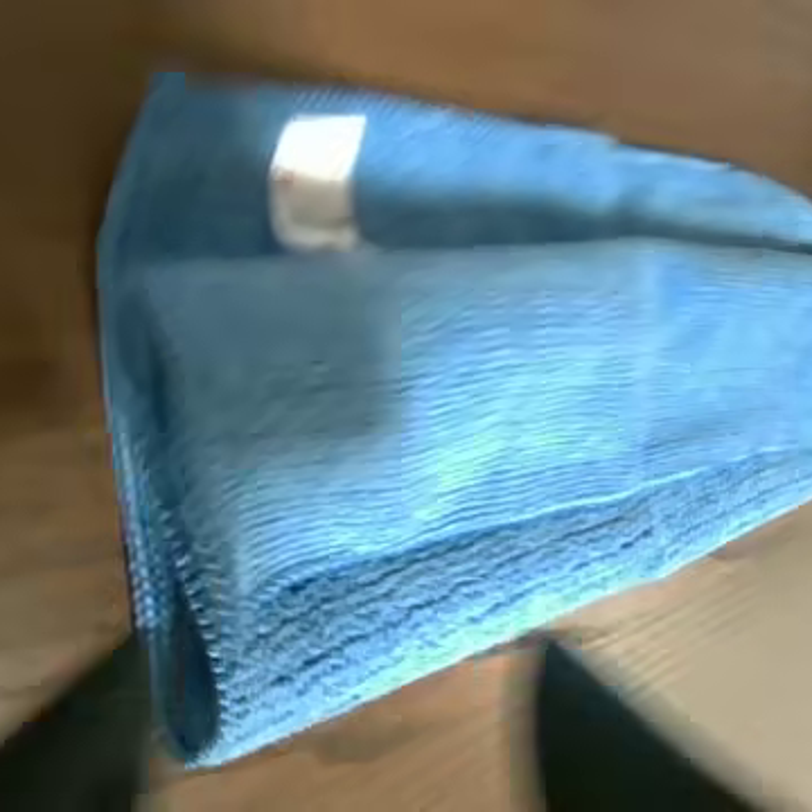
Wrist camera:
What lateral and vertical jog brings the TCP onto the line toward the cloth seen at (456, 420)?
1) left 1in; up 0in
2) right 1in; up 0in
2
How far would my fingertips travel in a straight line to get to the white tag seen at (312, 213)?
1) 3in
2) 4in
2
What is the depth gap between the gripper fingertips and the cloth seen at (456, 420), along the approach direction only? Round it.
3in
